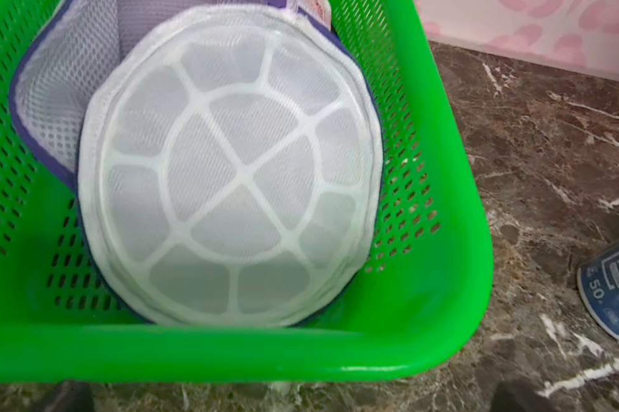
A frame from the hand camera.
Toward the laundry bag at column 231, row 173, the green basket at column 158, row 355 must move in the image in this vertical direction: up.
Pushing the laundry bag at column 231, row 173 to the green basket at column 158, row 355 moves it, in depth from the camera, closer
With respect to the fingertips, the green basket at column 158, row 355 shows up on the left side of the frame.
